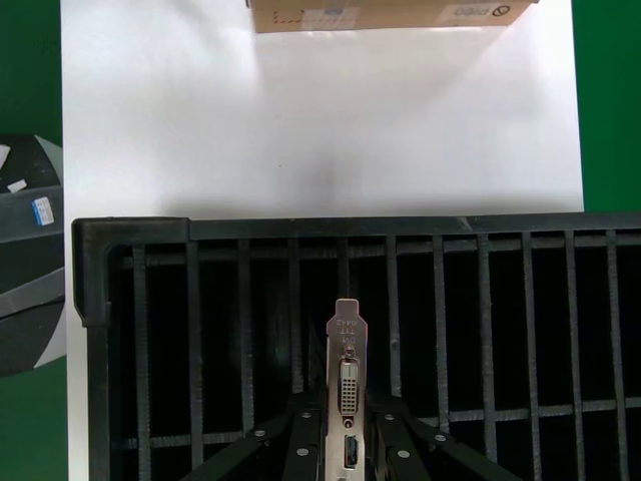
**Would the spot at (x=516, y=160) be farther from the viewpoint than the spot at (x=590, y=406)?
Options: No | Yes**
Yes

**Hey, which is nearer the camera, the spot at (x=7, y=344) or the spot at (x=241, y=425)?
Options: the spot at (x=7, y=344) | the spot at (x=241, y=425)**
the spot at (x=241, y=425)

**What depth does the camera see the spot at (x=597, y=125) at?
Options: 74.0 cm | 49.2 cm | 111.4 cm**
49.2 cm

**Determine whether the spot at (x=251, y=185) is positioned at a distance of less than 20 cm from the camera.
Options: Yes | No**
No

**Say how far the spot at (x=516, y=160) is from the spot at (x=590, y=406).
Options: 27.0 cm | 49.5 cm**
27.0 cm

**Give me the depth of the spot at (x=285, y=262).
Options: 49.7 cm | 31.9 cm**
31.9 cm

